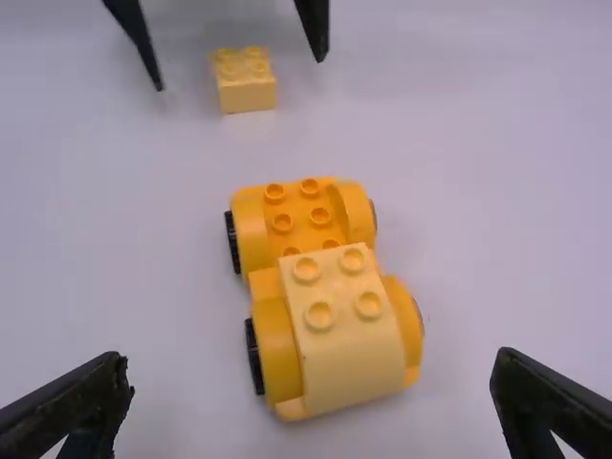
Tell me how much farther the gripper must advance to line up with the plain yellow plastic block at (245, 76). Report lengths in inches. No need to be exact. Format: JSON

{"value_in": 6}

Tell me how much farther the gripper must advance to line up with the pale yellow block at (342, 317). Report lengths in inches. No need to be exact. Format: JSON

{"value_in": 1}

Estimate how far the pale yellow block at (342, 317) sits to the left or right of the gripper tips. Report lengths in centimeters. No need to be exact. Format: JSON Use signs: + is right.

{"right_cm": 1}

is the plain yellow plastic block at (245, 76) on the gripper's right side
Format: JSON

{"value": false}

